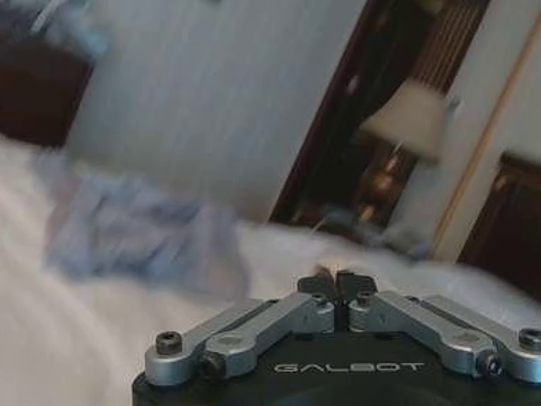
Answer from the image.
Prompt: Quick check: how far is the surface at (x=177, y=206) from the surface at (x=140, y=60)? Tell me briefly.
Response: That's roughly 7.6 ft.

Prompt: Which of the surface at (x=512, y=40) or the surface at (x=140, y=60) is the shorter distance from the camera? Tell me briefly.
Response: Going with the surface at (x=512, y=40).

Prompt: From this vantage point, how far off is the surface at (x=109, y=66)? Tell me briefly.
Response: The surface at (x=109, y=66) sits about 10.4 ft away.

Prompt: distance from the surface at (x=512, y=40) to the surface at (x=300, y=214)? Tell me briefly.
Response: roughly 4.3 ft

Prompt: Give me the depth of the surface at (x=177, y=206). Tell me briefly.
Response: Depth: 3.8 ft.

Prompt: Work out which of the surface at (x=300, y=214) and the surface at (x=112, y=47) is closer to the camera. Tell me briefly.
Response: Going with the surface at (x=300, y=214).

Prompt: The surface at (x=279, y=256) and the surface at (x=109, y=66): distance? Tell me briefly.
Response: Estimated: 6.9 ft.

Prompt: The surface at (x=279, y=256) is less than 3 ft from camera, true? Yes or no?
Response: no

